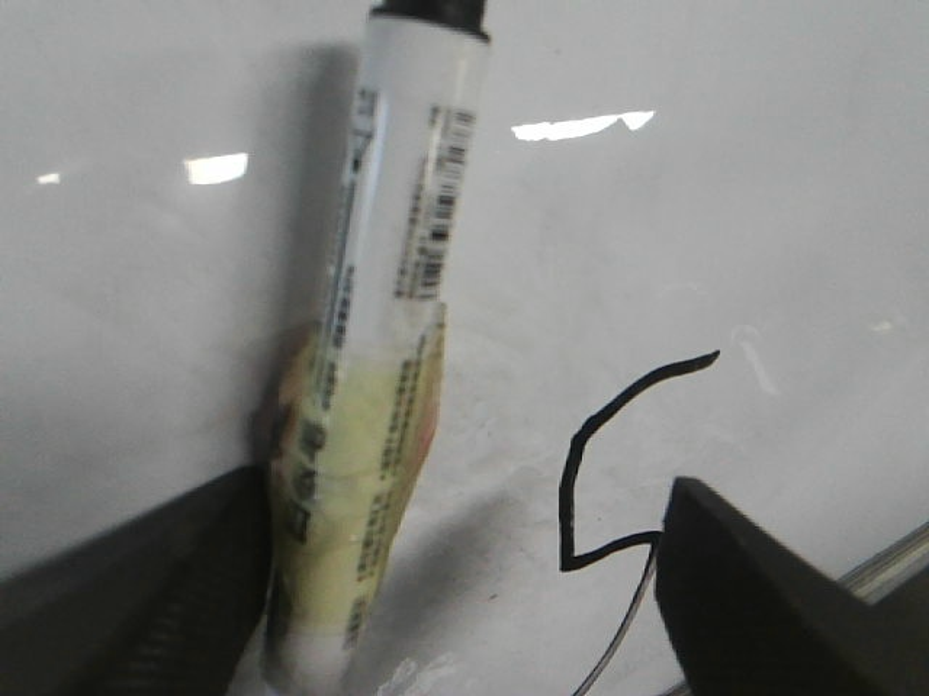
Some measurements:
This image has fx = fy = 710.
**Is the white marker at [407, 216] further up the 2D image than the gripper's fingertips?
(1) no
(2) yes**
2

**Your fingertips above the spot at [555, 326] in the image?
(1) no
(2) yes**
1

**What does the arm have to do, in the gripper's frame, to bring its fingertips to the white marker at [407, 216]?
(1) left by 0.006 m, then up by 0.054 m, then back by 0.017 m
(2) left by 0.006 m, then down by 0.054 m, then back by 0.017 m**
1

